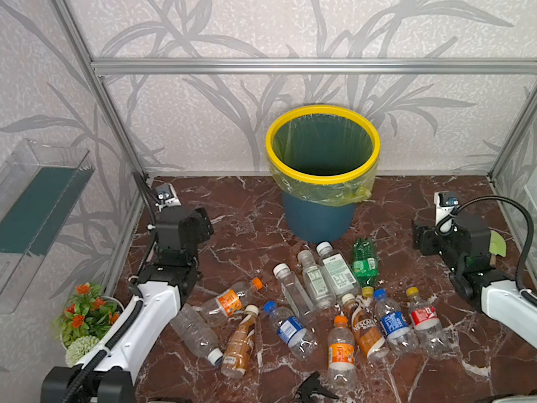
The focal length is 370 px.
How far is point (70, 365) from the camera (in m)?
0.432
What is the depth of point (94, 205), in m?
1.023
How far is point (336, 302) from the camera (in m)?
0.936
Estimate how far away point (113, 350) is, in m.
0.460
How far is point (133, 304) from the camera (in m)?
0.547
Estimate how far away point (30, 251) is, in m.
0.610
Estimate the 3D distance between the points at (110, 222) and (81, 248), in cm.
15.9
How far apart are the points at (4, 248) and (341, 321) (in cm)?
68.7
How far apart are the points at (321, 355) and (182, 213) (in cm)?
46.9
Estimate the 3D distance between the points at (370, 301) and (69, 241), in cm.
77.0
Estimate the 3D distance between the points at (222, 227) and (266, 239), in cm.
13.8
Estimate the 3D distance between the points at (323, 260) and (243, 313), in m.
0.247
